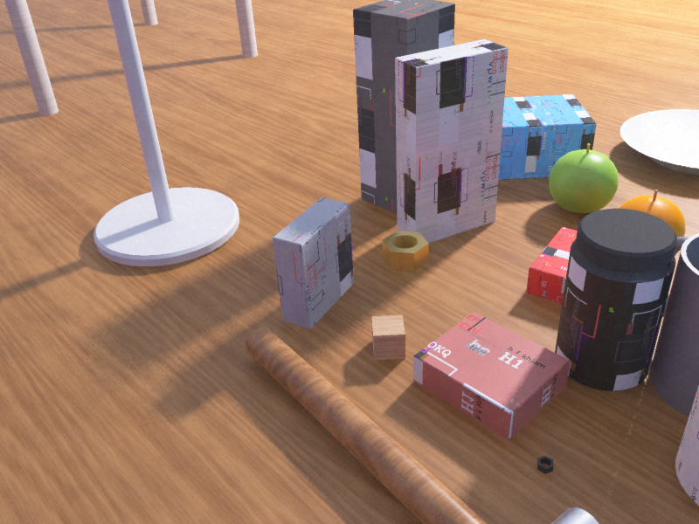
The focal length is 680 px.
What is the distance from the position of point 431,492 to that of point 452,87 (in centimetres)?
35.6

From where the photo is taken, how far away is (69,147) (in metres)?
0.936

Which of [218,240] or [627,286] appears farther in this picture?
[218,240]

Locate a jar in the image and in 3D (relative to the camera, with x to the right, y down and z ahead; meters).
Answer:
(615, 297), at (0.174, 0.023, 0.446)

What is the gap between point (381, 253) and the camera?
668mm

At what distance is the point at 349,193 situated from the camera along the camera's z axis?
0.779 metres

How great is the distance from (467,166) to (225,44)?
33.10 inches

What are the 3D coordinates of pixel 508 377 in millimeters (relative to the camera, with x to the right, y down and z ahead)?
(111, 81, 475)

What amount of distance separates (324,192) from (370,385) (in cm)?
32.4

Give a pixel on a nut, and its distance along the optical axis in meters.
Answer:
(404, 251), 0.632 meters

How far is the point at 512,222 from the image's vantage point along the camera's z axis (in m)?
0.706

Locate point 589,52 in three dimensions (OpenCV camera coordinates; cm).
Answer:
(41.3, -36.1, 117.4)

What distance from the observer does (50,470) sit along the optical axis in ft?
1.512

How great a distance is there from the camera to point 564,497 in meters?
0.422

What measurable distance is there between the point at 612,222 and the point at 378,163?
306 mm

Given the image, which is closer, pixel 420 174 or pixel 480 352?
pixel 480 352

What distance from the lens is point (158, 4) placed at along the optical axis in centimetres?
166.8

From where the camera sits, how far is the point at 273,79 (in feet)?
3.741

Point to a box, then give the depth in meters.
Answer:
(449, 137), 0.627 meters

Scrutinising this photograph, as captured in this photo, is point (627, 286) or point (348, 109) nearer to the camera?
point (627, 286)
